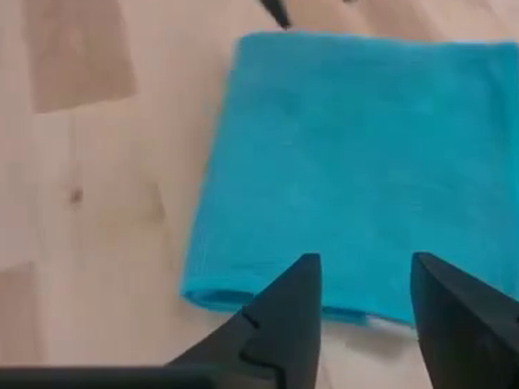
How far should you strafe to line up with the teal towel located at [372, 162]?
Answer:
1.2 cm right, approximately.
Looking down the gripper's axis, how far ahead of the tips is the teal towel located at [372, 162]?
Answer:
About 10.7 cm.
